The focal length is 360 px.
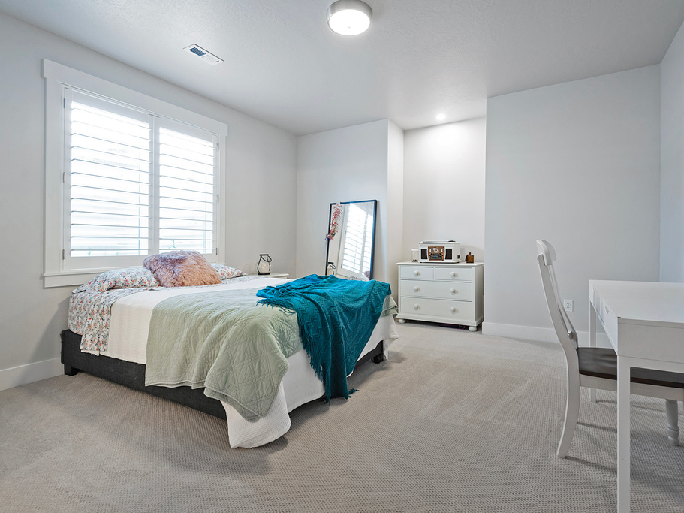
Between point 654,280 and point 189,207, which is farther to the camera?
point 189,207

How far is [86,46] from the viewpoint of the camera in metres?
3.02

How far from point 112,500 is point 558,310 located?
1.94 metres

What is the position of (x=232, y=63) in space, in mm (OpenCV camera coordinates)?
(-976, -1729, 3242)

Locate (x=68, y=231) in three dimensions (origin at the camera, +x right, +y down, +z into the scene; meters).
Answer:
(-2.16, -0.20, 2.92)

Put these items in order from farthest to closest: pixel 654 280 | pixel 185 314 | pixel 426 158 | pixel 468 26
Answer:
pixel 426 158 → pixel 654 280 → pixel 468 26 → pixel 185 314

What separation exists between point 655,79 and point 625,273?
175 centimetres

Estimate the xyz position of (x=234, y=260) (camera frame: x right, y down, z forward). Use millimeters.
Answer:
(-1289, 44, 4371)

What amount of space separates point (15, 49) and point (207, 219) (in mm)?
1941

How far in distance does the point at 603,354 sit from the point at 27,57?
418 cm

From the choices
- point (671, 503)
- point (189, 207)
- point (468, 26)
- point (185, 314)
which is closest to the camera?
point (671, 503)

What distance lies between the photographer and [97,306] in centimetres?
259

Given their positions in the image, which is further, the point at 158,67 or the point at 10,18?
the point at 158,67

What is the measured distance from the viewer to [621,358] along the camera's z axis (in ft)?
3.61

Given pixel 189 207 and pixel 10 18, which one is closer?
pixel 10 18

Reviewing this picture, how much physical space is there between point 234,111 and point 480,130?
120 inches

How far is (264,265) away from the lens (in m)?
4.57

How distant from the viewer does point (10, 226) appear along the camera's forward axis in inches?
104

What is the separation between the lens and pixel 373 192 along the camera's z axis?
15.4 feet

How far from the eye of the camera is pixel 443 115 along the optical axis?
4.38 meters

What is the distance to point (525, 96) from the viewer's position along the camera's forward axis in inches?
144

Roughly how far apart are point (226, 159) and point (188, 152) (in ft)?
1.64

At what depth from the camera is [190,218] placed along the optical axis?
151 inches
